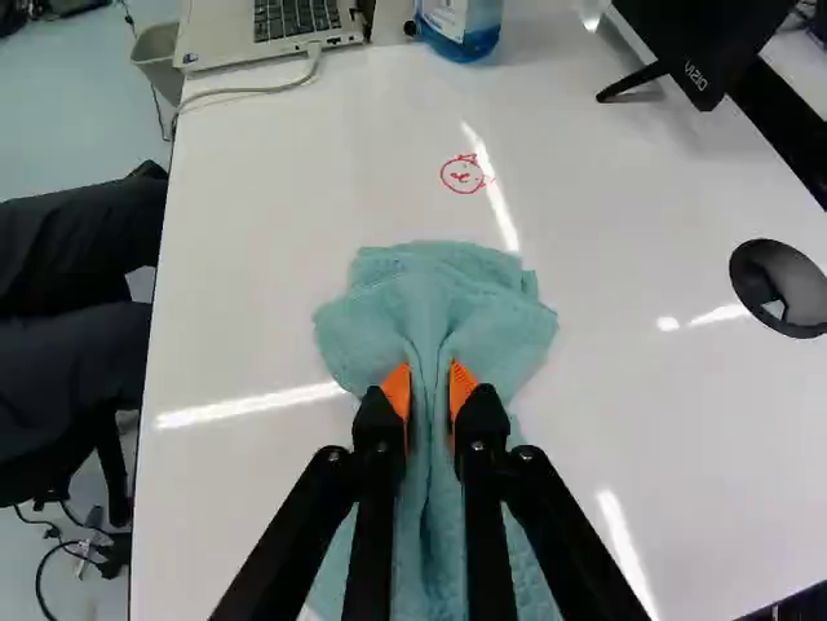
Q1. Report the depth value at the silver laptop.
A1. 361 mm

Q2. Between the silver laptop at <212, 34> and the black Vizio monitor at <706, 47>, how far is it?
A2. 519 mm

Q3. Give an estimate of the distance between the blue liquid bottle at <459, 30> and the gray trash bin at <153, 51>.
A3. 1484 mm

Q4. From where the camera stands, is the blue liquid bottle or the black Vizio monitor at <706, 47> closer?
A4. the black Vizio monitor

